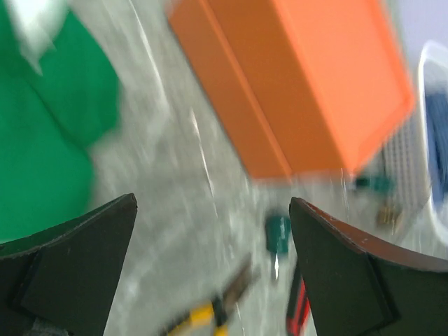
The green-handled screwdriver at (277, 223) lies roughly 8.7 in from the fingertips.
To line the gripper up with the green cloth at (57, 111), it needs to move 5.5 in left.
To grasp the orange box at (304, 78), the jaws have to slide right.
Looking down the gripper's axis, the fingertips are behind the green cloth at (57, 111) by 4.2 in.
